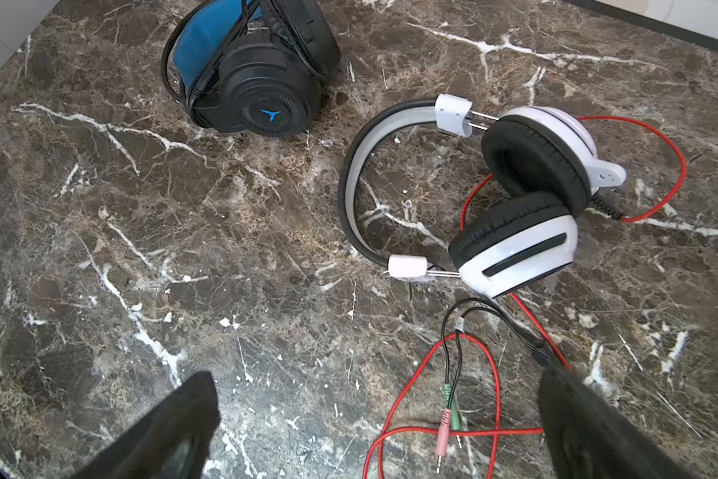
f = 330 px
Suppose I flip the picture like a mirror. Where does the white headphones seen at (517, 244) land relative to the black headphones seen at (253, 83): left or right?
Left

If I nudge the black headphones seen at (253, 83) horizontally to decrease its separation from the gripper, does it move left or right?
Right

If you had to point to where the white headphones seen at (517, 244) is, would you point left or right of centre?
Right

